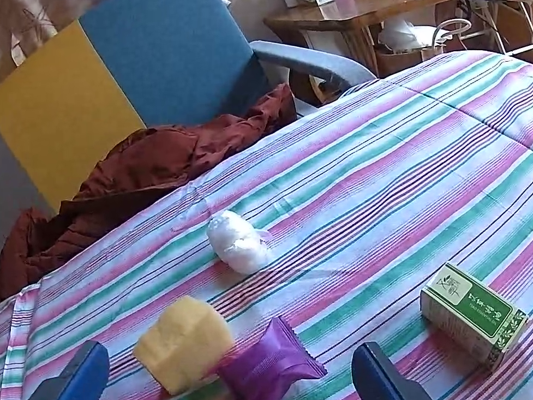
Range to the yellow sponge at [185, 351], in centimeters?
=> 22.4 cm
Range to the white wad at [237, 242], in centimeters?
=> 29.6 cm
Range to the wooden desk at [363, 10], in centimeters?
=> 66.7 cm
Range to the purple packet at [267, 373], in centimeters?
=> 20.2 cm
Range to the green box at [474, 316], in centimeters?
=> 15.8 cm
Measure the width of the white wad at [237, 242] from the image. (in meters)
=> 0.043 m
